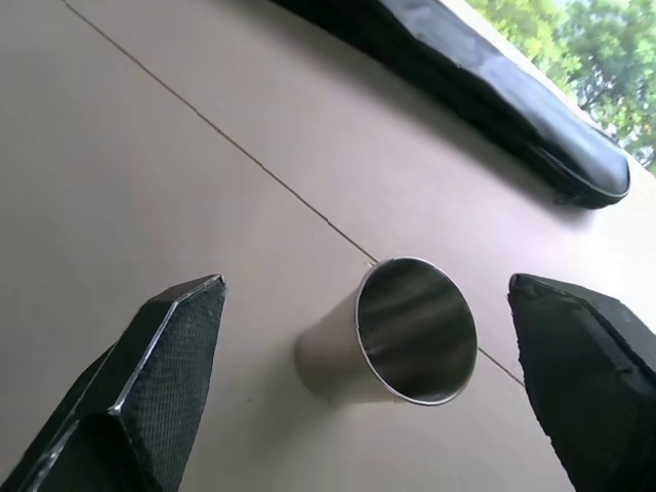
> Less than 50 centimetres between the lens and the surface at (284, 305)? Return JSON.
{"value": true}
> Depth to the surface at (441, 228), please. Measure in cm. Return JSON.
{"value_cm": 32.0}
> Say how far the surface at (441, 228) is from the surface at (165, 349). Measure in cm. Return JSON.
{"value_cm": 28.1}
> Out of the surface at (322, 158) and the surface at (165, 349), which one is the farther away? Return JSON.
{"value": "surface at (322, 158)"}
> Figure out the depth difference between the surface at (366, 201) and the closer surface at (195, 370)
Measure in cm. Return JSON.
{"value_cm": 21.0}
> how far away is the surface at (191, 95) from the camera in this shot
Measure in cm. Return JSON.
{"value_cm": 26.1}
